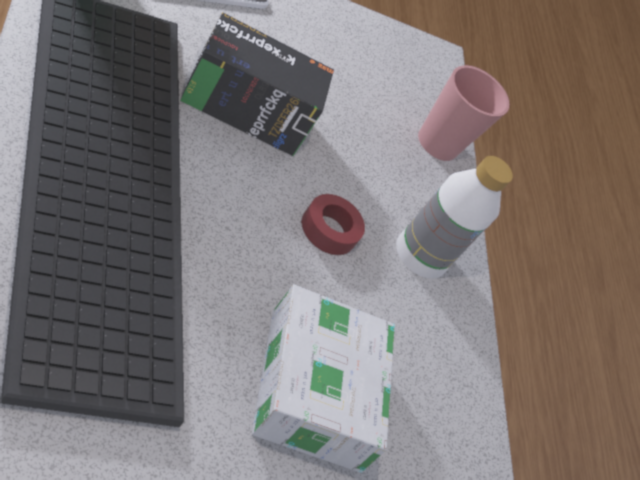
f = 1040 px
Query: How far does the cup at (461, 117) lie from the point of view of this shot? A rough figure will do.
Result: 1046 millimetres
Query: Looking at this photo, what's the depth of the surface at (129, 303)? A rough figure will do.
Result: 792 millimetres
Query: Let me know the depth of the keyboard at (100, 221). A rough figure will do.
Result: 825 millimetres
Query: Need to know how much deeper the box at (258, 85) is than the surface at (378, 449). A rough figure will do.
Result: 156 millimetres
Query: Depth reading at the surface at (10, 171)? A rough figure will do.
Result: 836 millimetres
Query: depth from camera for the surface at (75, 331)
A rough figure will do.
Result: 759 millimetres
